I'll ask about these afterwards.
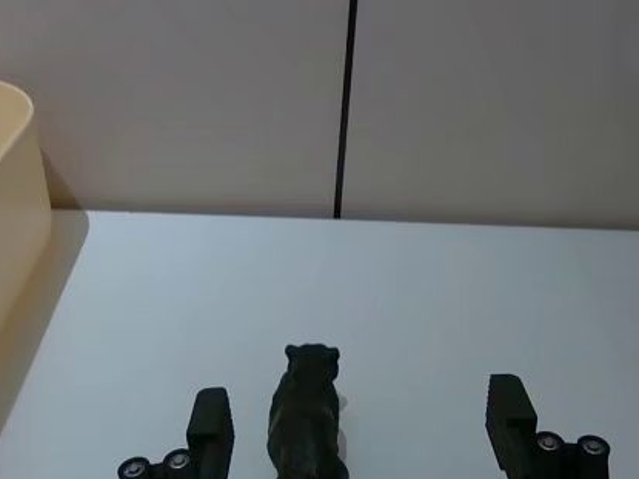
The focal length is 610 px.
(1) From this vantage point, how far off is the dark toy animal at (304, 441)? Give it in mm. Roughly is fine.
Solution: 198 millimeters
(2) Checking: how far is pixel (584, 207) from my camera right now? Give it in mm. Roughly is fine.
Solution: 403 millimeters
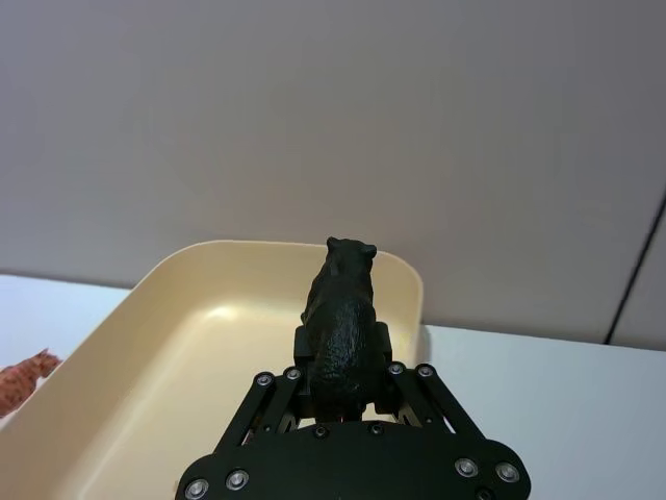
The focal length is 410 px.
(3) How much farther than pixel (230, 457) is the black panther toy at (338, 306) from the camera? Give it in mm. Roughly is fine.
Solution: 49 millimeters
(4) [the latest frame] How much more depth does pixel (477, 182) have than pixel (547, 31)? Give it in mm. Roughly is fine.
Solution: 70 millimeters
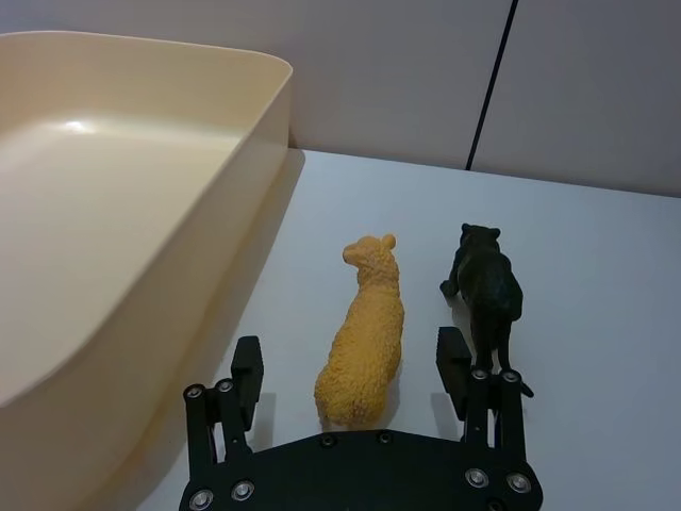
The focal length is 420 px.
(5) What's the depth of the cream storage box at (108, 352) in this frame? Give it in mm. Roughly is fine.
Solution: 144 millimeters
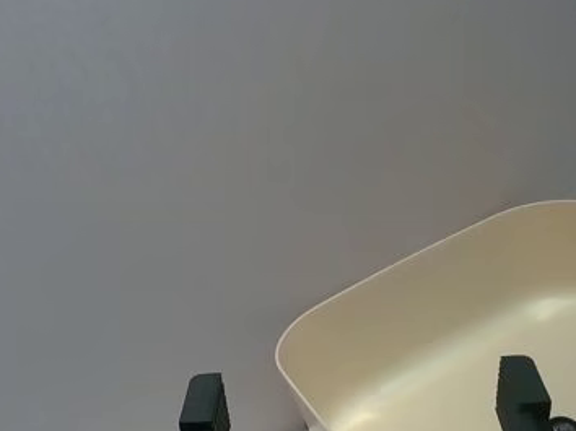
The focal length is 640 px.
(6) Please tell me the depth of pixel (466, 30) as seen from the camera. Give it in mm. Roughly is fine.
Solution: 423 millimeters
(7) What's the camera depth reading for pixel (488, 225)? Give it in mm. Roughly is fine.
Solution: 444 millimeters
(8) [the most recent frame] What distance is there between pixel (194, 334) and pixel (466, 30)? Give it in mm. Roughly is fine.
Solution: 262 millimeters
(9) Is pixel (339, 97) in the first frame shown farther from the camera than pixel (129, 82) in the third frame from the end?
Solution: yes
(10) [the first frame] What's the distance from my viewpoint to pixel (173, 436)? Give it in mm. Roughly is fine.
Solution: 270 millimeters
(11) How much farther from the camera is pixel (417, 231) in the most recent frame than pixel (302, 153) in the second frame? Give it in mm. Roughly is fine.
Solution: 131 millimeters
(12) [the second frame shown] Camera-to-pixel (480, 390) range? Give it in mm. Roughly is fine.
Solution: 328 millimeters
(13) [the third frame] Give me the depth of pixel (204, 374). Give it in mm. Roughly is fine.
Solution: 225 millimeters
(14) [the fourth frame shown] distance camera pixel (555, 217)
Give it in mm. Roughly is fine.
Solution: 439 millimeters
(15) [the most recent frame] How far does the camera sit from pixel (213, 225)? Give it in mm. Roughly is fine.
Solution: 375 millimeters
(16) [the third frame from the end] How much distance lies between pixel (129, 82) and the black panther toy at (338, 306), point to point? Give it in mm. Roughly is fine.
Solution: 259 millimeters
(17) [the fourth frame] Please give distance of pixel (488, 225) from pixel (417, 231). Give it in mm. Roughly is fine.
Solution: 52 millimeters
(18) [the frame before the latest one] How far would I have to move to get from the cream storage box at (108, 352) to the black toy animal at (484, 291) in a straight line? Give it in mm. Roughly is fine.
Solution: 156 millimeters
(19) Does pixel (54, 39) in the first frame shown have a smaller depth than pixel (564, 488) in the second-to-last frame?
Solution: no
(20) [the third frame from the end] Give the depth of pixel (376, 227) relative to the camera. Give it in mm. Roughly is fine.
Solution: 338 millimeters
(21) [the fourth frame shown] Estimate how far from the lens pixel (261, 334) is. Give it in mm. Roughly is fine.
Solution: 402 millimeters
